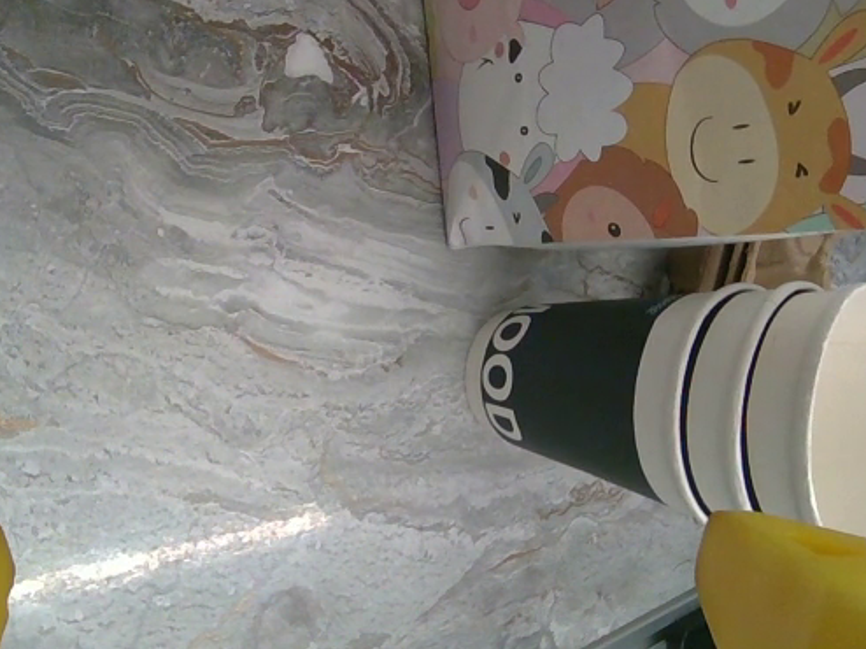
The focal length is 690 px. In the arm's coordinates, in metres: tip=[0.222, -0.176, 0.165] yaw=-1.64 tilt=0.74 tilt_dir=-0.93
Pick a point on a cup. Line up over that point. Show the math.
Cup: pixel (819, 409)
Where the gripper would land: (76, 408)
Gap right in the image ~ 0.161 m
Gap up in the image ~ 0.004 m
Image right, in the arm's axes = (cos(yaw), sin(yaw)) = (cos(-1.64), sin(-1.64)) = (-0.069, -0.998)
Image up, in the arm's axes = (-sin(yaw), cos(yaw)) = (0.998, -0.069)
Move = gap right * image right + gap up * image up = 0.161 * (-0.069, -0.998) + 0.004 * (0.998, -0.069) = (-0.007, -0.161) m
Target = tip + move = (0.222, -0.176) + (-0.007, -0.161) = (0.215, -0.337) m
Distance to move = sqrt((-0.007)**2 + (-0.161)**2) = 0.161 m
Lined up before moving (within 0.02 m)? 0.161 >= 0.02, so no
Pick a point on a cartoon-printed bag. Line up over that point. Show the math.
Cartoon-printed bag: pixel (660, 48)
Where the gripper would land: (76, 408)
Gap right in the image ~ 0.133 m
Gap up in the image ~ 0.106 m
Image right, in the arm's axes = (cos(yaw), sin(yaw)) = (cos(-1.64), sin(-1.64)) = (-0.069, -0.998)
Image up, in the arm's axes = (-sin(yaw), cos(yaw)) = (0.998, -0.069)
Move = gap right * image right + gap up * image up = 0.133 * (-0.069, -0.998) + 0.106 * (0.998, -0.069) = (0.097, -0.140) m
Target = tip + move = (0.222, -0.176) + (0.097, -0.140) = (0.319, -0.316) m
Distance to move = sqrt(0.097**2 + (-0.140)**2) = 0.170 m
Lined up before moving (within 0.02 m)? 0.170 >= 0.02, so no
